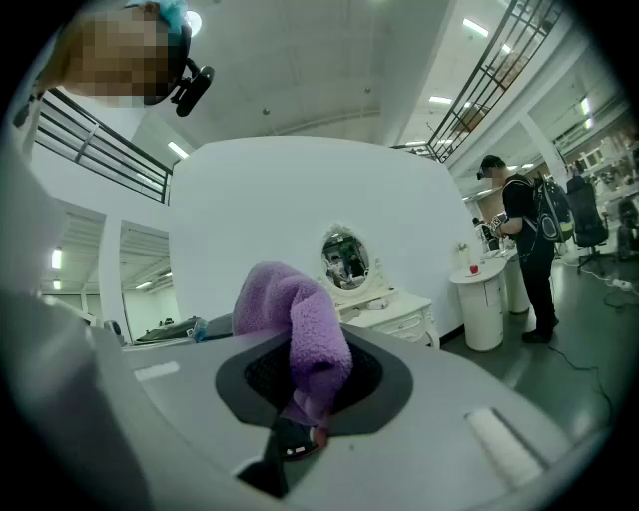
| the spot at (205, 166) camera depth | 5.4 ft |
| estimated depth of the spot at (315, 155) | 5.3 ft |
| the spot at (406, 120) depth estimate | 10.7 ft |
